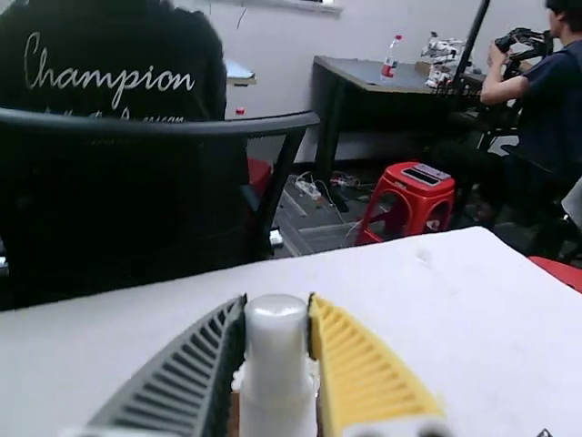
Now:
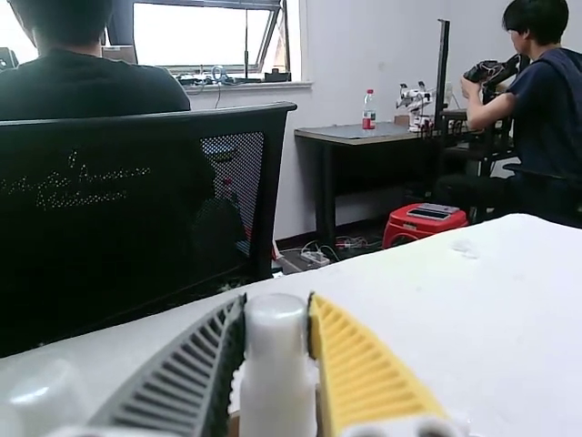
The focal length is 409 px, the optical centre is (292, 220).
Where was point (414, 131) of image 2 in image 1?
[430, 86]
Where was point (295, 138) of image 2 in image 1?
[313, 65]
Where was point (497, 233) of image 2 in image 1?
[457, 241]
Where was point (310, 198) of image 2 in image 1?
[315, 129]
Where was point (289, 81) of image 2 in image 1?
[318, 3]
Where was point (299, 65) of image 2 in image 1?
out of view
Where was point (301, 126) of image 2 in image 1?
[322, 53]
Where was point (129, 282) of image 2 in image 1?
[158, 224]
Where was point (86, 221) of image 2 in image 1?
[134, 177]
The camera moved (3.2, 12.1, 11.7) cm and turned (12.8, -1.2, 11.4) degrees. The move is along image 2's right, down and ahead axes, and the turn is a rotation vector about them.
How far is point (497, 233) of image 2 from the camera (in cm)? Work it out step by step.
Match in image 1: (457, 241)
Lens distortion: small
Corrected for the turn = (457, 241) rotated by (-12.8, 1.2, -11.4) degrees = (482, 299)
Shift in y = 299 - 233 = 66 px
Pixels from centre = 299 - 220 = 79 px
Depth = (focal length * move down - pixels from centre * move ahead) / shift = (409 * 12.1 - 79 * 11.7) / 66 = (4948.9 - 924.3) / 66 = 4024.6 / 66 = 61.0 cm
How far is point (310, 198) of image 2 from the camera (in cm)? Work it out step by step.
Match in image 1: (315, 129)
Lens distortion: small
Corrected for the turn = (315, 129) rotated by (-12.8, 1.2, -11.4) degrees = (314, 218)
Shift in y = 218 - 198 = 20 px
Pixels from centre = 218 - 220 = -2 px
Depth = (focal length * move down - pixels from centre * move ahead) / shift = (409 * 12.1 - (-2) * 11.7) / 20 = (4948.9 - (-23.4)) / 20 = 4972.3 / 20 = 248.6 cm
